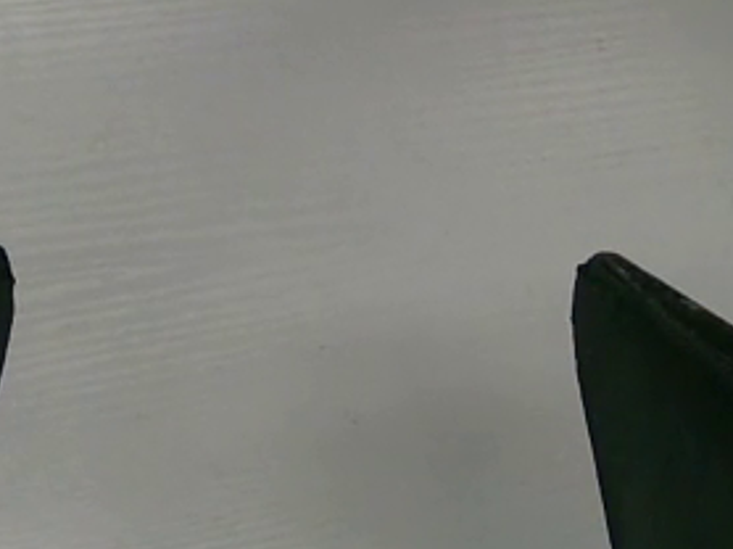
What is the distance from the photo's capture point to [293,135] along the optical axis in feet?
1.054

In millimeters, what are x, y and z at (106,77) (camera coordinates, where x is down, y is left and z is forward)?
(-61, 80, 310)

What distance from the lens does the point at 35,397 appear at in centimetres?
32.1

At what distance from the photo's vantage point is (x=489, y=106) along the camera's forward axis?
1.080 feet

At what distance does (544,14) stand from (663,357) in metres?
0.236

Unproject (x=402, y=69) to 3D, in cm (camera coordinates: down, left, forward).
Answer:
(-6.5, -1.1, 32.3)

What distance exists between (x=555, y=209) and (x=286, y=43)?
0.102m

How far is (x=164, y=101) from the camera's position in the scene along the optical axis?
0.314 metres

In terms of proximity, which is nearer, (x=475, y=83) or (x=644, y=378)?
(x=644, y=378)

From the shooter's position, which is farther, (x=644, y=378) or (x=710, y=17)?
(x=710, y=17)

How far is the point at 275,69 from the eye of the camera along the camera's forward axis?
318 mm

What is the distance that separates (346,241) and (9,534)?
139 mm

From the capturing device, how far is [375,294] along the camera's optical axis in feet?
1.089

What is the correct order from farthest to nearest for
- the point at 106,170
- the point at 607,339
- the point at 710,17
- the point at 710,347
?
the point at 710,17
the point at 106,170
the point at 607,339
the point at 710,347

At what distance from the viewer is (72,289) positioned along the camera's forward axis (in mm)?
318

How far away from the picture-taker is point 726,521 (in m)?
0.097

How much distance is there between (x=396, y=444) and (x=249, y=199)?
9.2cm

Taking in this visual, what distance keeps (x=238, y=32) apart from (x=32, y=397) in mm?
129

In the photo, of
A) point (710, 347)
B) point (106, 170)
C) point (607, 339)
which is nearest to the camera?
point (710, 347)

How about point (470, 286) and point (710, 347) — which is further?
point (470, 286)

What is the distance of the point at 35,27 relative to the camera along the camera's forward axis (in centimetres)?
30.5

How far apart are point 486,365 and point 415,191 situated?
0.061m

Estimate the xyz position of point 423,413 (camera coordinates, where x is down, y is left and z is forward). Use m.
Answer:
(0.043, -0.018, 0.339)
